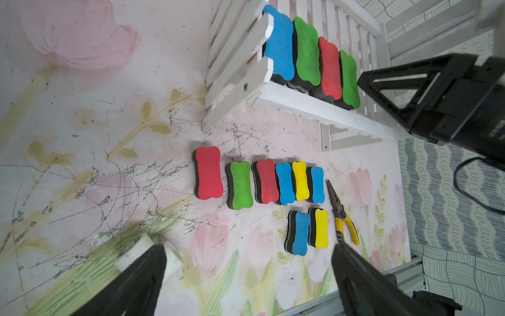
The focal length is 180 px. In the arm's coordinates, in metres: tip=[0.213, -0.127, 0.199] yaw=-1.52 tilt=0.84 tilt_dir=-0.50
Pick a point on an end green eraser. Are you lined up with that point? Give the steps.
End green eraser: pixel (348, 79)
Going straight down, the gripper lands at: (184, 218)
Offset right in the picture ≈ 0.165 m
Offset up in the picture ≈ 0.167 m
Picture right, in the arm's axes = (cos(yaw), sin(yaw)) = (cos(-1.52), sin(-1.52)) = (0.051, -0.999)
Picture up, in the arm's axes = (-sin(yaw), cos(yaw)) = (0.999, 0.051)
Move = offset right · picture right + offset up · picture up = 0.165 · (0.051, -0.999) + 0.167 · (0.999, 0.051) = (0.175, -0.156) m
Goal = tip + move = (0.213, -0.127) + (0.175, -0.156) = (0.388, -0.283) m
Length of the move = √(0.175² + (-0.156)²) = 0.234 m
Lined up (within 0.02 m)? 0.234 ≥ 0.02, so no
